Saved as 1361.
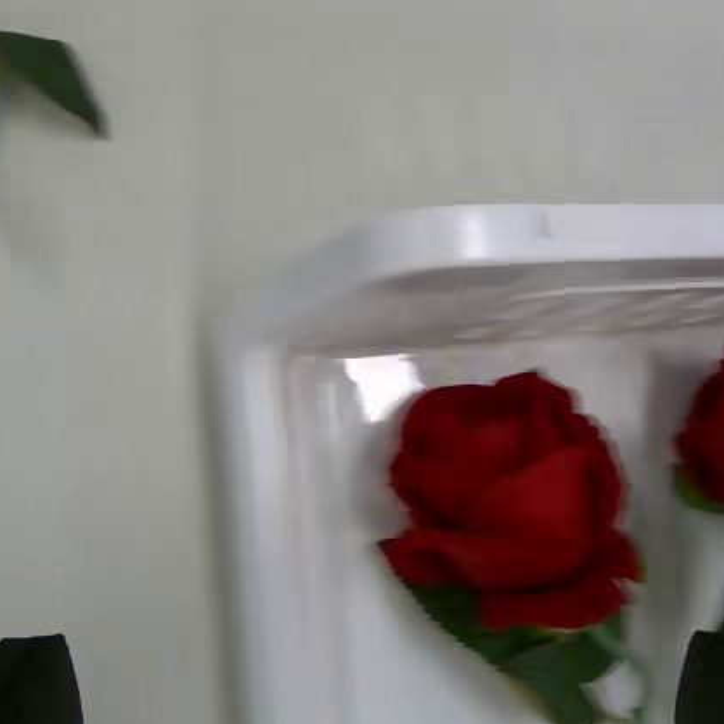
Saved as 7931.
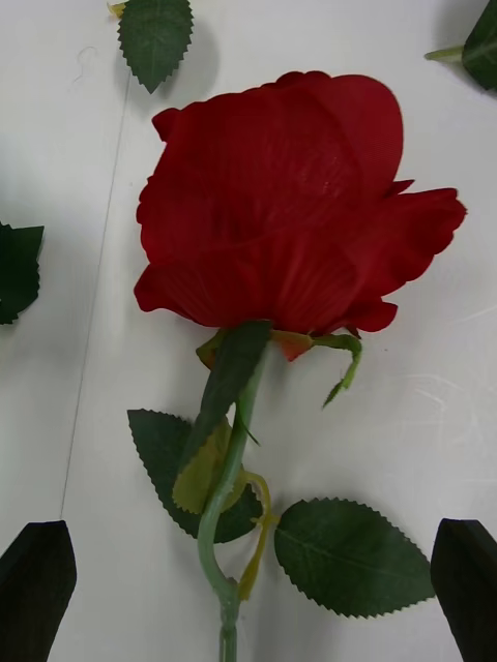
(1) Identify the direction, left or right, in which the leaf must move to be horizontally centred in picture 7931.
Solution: left
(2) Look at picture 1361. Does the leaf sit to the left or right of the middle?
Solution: left
